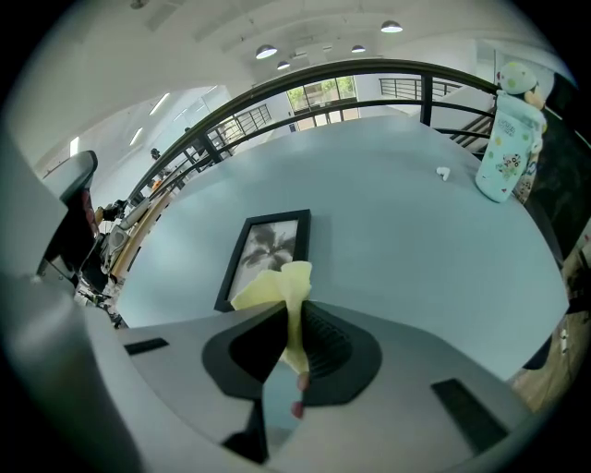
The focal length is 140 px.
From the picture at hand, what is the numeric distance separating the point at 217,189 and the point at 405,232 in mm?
514

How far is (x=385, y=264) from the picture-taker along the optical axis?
0.14 metres

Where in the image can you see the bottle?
[505,129]

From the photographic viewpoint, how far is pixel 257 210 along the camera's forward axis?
0.28 meters

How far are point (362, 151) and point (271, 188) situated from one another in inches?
9.62

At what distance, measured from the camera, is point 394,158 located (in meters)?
0.25

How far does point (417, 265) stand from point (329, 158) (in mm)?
301

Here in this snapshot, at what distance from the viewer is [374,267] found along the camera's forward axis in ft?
0.47

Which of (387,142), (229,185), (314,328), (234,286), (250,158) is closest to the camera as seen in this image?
(314,328)

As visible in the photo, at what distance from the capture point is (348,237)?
178 millimetres

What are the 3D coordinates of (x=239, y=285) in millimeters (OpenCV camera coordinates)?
(-77, 78, 175)

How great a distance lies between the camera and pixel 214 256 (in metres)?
0.23

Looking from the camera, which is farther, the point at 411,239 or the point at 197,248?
the point at 197,248

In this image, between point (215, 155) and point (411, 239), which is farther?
point (215, 155)

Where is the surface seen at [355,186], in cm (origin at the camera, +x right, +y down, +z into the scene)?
(11.0, -7.9, 23.2)

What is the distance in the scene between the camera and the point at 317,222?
8.26 inches

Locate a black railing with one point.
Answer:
(305, 78)

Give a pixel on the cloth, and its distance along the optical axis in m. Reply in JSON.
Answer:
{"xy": [282, 294], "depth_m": 0.108}

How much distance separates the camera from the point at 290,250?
18.7 cm

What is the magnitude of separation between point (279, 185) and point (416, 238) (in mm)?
278
